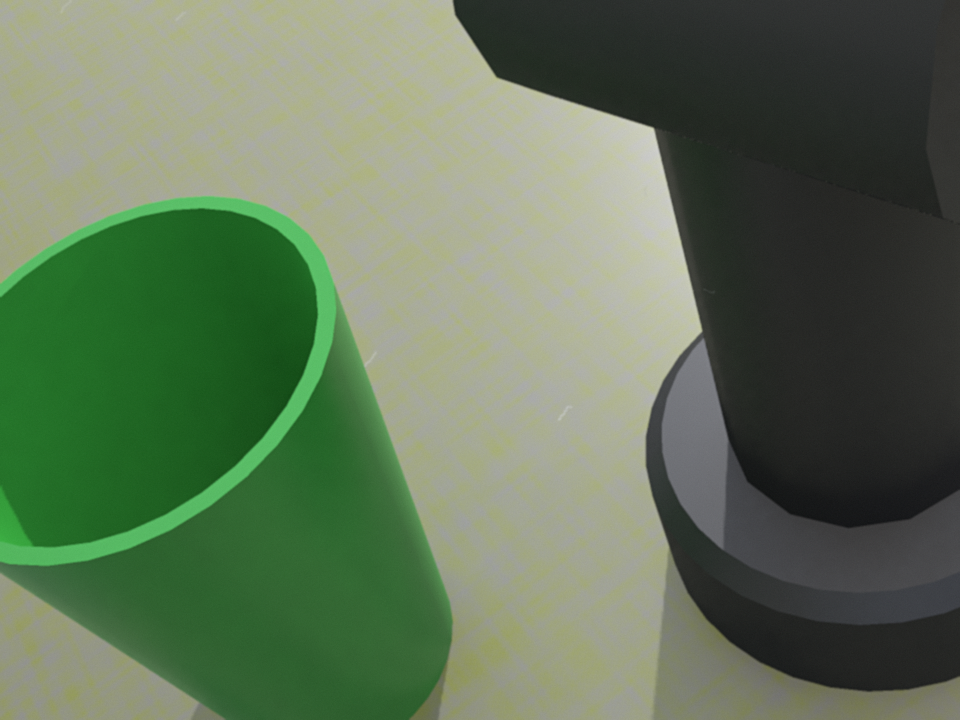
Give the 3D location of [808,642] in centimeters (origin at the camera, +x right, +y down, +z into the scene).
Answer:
(5.9, 5.1, 23.8)

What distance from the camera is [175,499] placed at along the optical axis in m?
0.276

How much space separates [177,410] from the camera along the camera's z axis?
0.268 metres

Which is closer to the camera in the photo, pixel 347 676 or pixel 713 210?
pixel 713 210

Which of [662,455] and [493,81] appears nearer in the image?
[662,455]

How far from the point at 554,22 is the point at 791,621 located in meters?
0.122

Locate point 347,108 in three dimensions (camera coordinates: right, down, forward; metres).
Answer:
(-0.041, -0.078, 0.410)

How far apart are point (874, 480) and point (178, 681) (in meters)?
0.128

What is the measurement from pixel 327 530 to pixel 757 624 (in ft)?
0.272

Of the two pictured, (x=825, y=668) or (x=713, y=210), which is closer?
(x=713, y=210)

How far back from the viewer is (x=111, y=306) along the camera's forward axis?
0.249 metres

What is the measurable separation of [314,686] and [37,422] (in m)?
0.071

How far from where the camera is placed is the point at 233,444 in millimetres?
278

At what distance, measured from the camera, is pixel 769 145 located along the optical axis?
15.7 centimetres

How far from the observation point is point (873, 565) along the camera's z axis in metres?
0.229

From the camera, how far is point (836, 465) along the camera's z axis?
22.0cm

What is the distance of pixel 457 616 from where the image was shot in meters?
0.287
